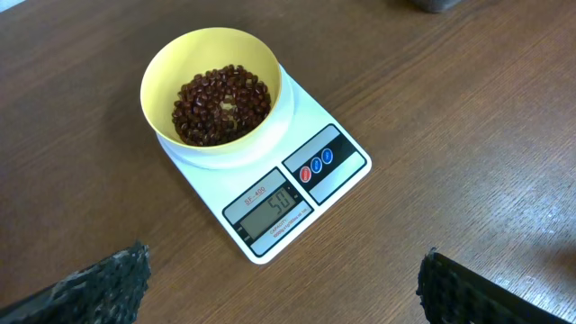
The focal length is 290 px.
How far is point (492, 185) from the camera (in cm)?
29.9
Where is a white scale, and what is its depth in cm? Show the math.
Pixel: (268, 194)
Edges: (206, 204), (324, 110)
Size in pixels = sqrt((324 - 206)^2 + (204 - 110)^2) = 151 px
Physical size: about 15.1 cm
Depth = focal length * physical size / size in pixels = 290 * 15.1 / 151 = 29.0 cm
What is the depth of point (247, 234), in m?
0.27
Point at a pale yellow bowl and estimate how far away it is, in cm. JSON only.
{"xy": [209, 49], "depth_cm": 28.0}
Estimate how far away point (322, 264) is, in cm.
27.4
